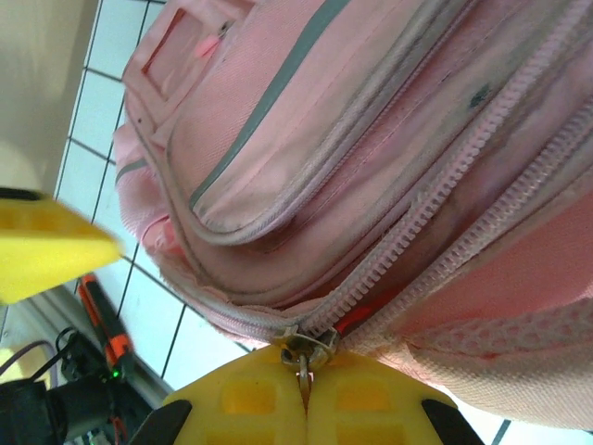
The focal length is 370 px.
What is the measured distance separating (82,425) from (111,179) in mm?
291

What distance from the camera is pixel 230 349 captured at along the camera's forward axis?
36.7 centimetres

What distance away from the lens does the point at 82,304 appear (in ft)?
1.627

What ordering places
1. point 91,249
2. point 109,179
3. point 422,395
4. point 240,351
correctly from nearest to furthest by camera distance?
point 422,395 → point 91,249 → point 240,351 → point 109,179

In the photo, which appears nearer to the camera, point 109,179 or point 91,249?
point 91,249

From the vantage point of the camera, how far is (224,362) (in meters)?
0.371

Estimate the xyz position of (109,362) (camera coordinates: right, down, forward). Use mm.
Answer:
(-227, 166, 441)

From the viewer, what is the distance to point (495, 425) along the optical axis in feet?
0.809

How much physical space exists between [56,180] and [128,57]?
0.223 meters

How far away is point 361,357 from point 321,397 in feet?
0.059

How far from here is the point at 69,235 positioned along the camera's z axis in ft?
0.472

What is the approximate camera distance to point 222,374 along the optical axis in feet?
0.238

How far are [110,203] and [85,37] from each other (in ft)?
0.790

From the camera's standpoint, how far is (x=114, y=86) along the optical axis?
1.531ft

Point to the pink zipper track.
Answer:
(429,200)

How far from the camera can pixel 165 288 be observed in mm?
416

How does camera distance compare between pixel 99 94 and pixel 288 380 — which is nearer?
pixel 288 380

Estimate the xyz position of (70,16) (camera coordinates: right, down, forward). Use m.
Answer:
(-0.317, -0.295, 0.510)
